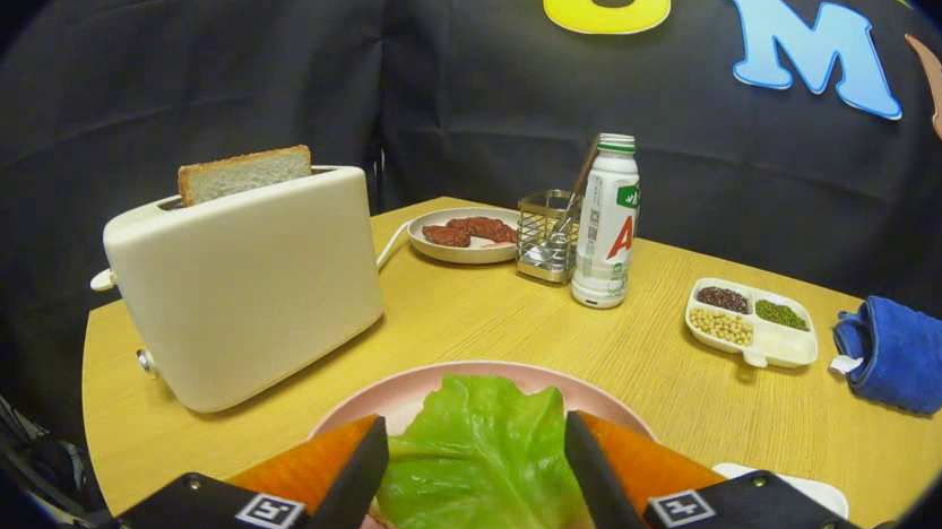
Edge to edge, the milk bottle spans 0.056 meters.
From the pink plate near [381, 399] to the green lettuce leaf near [481, 483] it is 0.107 meters.
The depth of the milk bottle is 0.337 meters.
